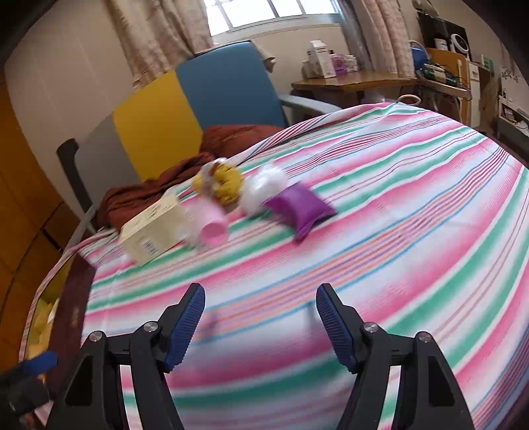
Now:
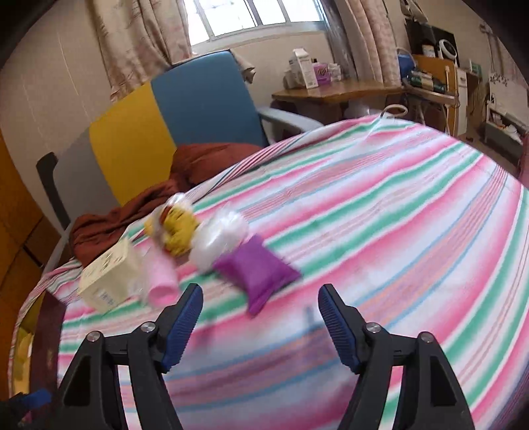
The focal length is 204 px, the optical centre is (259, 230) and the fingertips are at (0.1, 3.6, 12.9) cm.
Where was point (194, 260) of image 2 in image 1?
[242, 204]
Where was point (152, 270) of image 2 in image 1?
[203, 213]
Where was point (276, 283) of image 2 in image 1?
[318, 215]
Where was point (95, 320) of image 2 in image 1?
[132, 272]
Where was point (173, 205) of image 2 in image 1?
[221, 162]
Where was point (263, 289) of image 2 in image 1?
[308, 219]
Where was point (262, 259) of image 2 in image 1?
[307, 196]
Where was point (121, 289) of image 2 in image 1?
[166, 237]
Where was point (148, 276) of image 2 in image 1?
[198, 220]
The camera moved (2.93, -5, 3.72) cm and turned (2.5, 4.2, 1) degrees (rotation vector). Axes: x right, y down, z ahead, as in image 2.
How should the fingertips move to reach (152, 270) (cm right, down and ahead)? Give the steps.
Same point in image 1: (203, 213)
Lens distortion: too large to triangulate
Depth by eye ≈ 18.9 cm
Right of the camera ≈ -11.1 cm
Down from the camera ≈ 4.1 cm
From the fingertips = (right, down, depth) - fingertips = (-11.1, 4.1, 18.9) - (0.1, 3.6, 12.9) = (-11.2, 0.5, 6.0) cm
If I closed now, would that point be between the fingertips? no
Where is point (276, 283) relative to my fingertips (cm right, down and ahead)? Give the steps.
Same point in image 1: (318, 215)
Lens distortion: small
With the camera's turn undone = (318, 215) rotated by (-2.5, -4.2, -1) degrees = (302, 223)
Disparity in y = 223 - 283 = -60 px
Pixels from centre = 223 - 230 = -7 px
Depth = (focal length × move down - pixels from centre × move ahead) / disparity = (204 × (-5) - (-7) × 3.72) / (-60) = (-1020 - (-26.04)) / (-60) = -993.96 / (-60) = 16.6 cm
Right of the camera = (x - centre x) × depth / focal length = (276 - 259) × 16.6 / 204 = 1.4 cm
Down from the camera = (y - centre y) × depth / focal length = (283 - 230) × 16.6 / 204 = 4.3 cm
From the fingertips = (right, down, depth) - fingertips = (1.4, 4.3, 16.6) - (0.1, 3.6, 12.9) = (1.3, 0.7, 3.7) cm
If I closed now, would that point be between the fingertips? no
